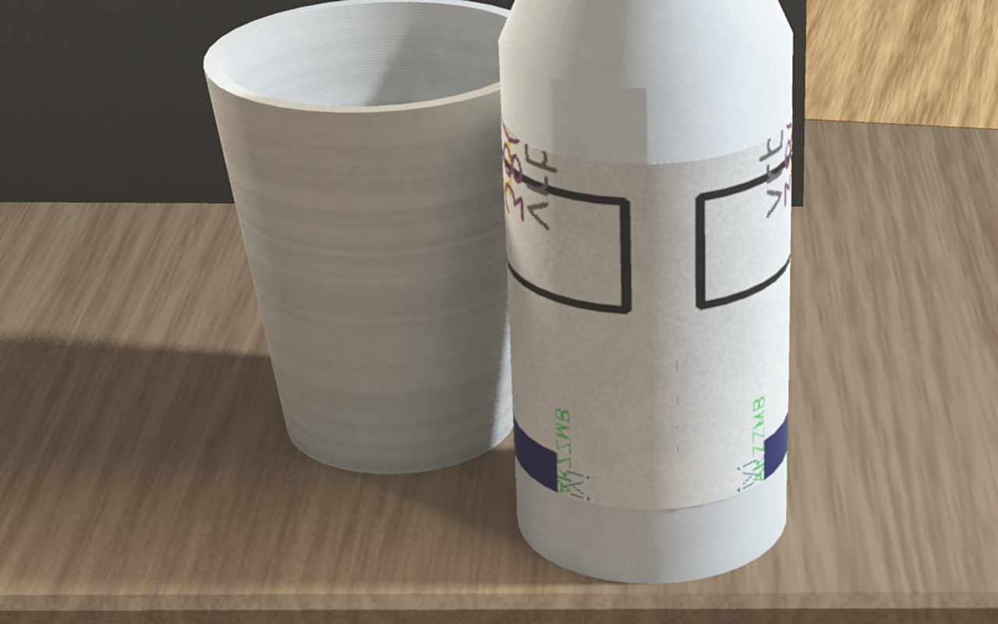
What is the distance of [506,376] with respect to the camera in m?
0.473

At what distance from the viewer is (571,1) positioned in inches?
15.54

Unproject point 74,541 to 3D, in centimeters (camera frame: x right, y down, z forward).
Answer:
(-7.8, 4.2, 45.1)

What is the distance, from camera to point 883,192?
1.929 ft

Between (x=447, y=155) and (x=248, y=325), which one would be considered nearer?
(x=447, y=155)

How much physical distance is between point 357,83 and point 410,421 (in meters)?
0.072

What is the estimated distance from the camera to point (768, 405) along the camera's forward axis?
0.426m

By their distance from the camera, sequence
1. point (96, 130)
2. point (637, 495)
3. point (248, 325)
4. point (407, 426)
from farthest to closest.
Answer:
point (96, 130) > point (248, 325) > point (407, 426) > point (637, 495)

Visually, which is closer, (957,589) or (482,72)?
(957,589)

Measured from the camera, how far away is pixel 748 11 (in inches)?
15.63

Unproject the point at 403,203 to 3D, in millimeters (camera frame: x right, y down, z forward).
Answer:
(-17, -19, 438)

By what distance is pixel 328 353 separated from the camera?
0.458 meters

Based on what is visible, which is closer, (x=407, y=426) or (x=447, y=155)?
(x=447, y=155)

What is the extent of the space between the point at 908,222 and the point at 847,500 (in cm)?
13.3

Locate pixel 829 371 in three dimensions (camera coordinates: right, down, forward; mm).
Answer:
(68, 12, 502)

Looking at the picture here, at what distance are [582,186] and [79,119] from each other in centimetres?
22.4

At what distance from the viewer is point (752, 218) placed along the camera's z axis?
1.335 ft

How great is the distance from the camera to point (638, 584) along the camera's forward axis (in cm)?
43.0

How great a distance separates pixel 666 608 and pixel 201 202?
0.703ft

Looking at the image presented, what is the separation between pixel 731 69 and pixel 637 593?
95 millimetres

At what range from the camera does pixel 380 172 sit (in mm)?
434

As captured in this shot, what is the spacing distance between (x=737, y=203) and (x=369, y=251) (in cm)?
7.5

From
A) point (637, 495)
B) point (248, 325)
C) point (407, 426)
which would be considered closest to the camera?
point (637, 495)
